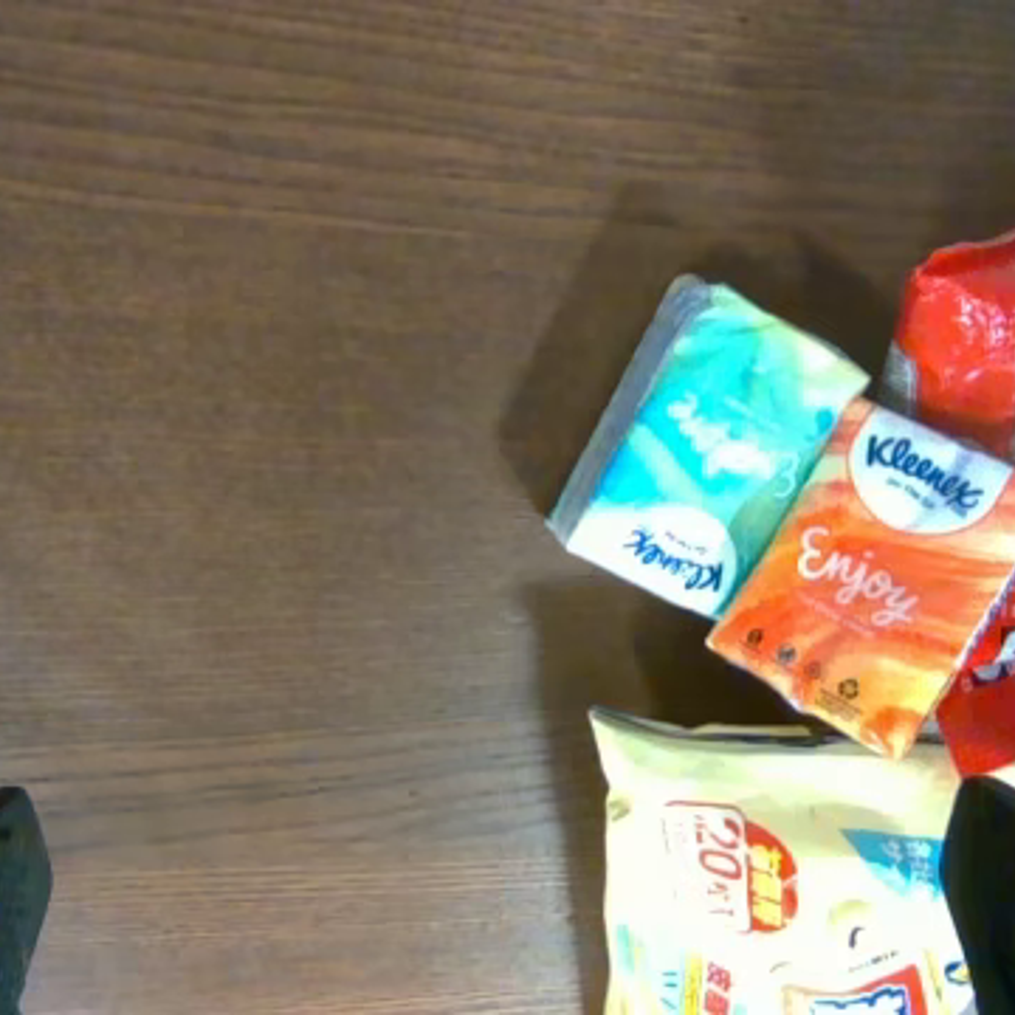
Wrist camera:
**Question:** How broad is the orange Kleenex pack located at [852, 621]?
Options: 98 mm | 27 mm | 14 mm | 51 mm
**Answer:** 51 mm

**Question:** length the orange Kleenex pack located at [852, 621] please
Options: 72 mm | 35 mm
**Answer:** 72 mm

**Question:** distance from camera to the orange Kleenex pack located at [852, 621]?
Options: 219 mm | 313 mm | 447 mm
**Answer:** 219 mm

